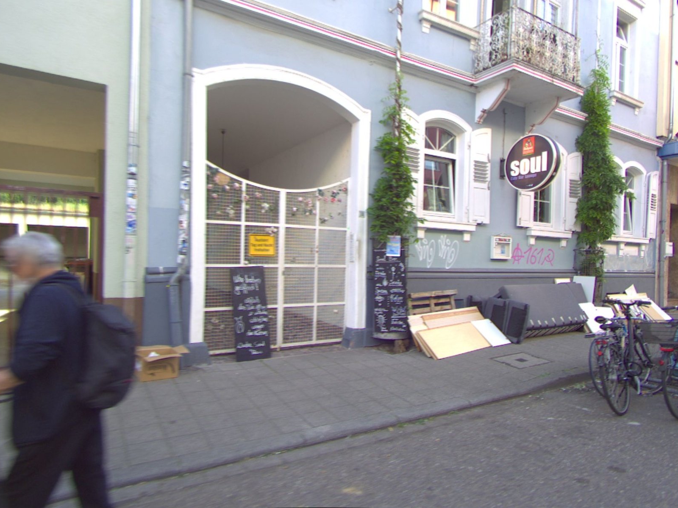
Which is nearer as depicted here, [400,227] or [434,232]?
[400,227]

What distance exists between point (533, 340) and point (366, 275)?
3017mm

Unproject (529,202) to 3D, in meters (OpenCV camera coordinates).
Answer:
(3.92, -1.01, 8.79)

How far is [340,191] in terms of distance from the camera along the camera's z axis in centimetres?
708

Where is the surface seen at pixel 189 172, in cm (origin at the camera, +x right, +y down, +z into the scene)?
(-186, -97, 513)

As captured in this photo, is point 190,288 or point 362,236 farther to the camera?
point 362,236

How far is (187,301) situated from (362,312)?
2.73 m

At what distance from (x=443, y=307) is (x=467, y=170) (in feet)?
8.26

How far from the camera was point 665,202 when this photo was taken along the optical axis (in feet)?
39.7

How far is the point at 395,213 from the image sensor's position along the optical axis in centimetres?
666

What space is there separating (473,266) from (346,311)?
2763mm

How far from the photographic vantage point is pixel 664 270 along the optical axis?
13.4 meters

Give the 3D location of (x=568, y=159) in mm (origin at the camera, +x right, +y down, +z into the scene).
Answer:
(5150, -2036, 9599)

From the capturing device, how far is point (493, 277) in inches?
324

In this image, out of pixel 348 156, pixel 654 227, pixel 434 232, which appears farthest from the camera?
pixel 654 227

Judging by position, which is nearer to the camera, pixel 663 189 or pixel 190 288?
pixel 190 288

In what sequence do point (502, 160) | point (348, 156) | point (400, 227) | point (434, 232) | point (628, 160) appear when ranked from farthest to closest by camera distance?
point (628, 160) > point (502, 160) > point (434, 232) > point (348, 156) > point (400, 227)

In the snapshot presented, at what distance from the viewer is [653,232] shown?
38.7ft

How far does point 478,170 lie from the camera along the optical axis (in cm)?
800

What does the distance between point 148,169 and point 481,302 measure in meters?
5.97

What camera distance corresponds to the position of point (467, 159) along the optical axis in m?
7.86

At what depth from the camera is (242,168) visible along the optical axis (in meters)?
11.7

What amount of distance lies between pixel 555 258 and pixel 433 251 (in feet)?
12.1
